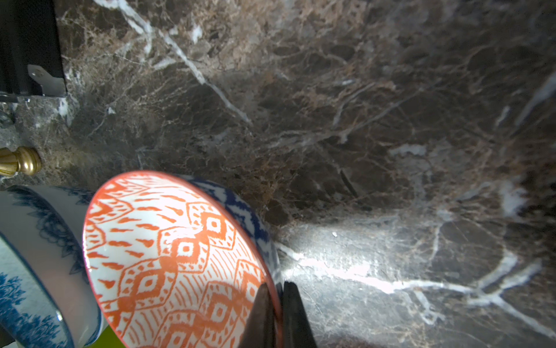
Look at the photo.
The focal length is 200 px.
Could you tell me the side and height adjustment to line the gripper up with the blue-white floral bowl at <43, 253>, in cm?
left: 12.3 cm / up: 0.9 cm
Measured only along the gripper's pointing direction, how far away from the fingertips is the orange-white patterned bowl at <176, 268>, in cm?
roughly 3.7 cm
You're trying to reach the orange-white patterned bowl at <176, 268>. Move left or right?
left
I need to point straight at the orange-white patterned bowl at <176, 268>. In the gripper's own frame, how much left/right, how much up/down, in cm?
left: 7.3 cm / down: 3.0 cm
